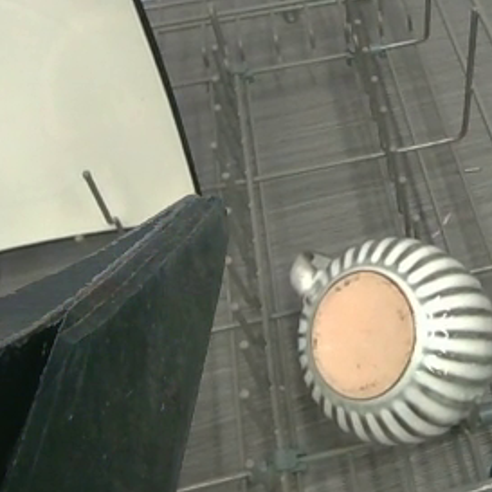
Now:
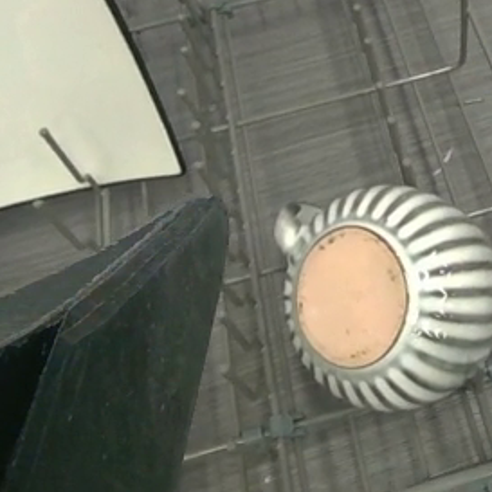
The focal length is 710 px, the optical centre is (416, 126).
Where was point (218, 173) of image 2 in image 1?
[237, 222]
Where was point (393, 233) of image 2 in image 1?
[404, 278]
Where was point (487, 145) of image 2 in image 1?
[483, 211]
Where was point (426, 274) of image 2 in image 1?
[431, 316]
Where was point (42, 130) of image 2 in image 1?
[85, 172]
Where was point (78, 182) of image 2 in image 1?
[107, 224]
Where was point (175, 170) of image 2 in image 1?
hidden
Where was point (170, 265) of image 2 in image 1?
on the gripper
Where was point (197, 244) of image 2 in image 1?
on the gripper
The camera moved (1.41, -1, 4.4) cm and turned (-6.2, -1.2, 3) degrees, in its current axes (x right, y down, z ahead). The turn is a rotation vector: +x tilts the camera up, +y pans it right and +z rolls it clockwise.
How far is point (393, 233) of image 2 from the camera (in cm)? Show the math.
Match in image 1: (404, 278)
Lens distortion: small
Without the rotation = (404, 278) rotated by (6.2, 1.2, -3) degrees = (425, 199)
Shift in y = 199 - 233 = -34 px
Pixels from centre = 199 - 126 = 73 px
Depth = (focal length * move down - pixels from centre * move ahead) / shift = (710 * (-1) - 73 * 4.4) / (-34) = (-710 - 321.2) / (-34) = -1031.2 / (-34) = 30.3 cm
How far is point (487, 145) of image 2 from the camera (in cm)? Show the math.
Match in image 1: (483, 211)
Lens distortion: small
Without the rotation = (483, 211) rotated by (6.2, 1.2, -3) degrees = (500, 130)
Shift in y = 130 - 145 = -15 px
Pixels from centre = 130 - 126 = 4 px
Depth = (focal length * move down - pixels from centre * move ahead) / shift = (710 * (-1) - 4 * 4.4) / (-15) = (-710 - 17.6) / (-15) = -727.6 / (-15) = 48.5 cm
